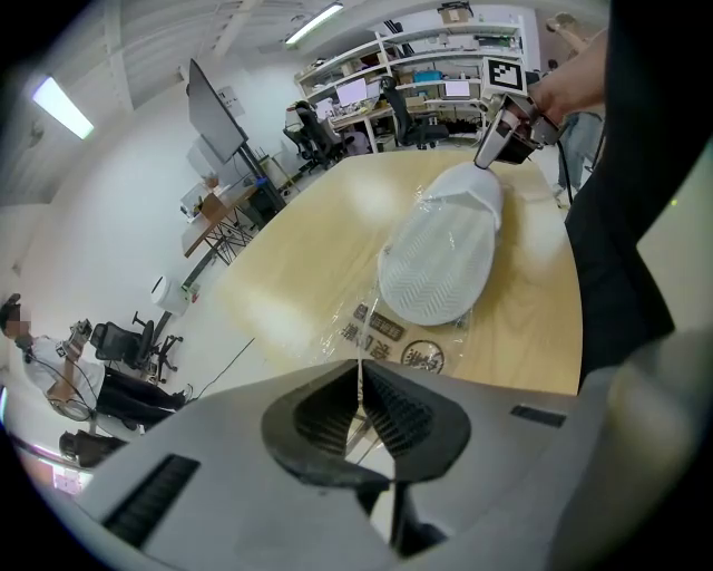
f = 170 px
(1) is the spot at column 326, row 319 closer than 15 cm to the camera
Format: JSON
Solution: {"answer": false}
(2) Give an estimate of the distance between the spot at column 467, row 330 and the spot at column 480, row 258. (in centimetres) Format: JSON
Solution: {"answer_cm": 7.2}
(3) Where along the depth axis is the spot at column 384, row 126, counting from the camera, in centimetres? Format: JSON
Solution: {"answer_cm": 269.6}
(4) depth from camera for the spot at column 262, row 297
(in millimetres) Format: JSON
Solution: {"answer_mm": 255}
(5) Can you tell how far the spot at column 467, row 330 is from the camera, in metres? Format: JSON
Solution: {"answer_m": 0.140}
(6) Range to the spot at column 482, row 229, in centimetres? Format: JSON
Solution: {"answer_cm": 15.6}
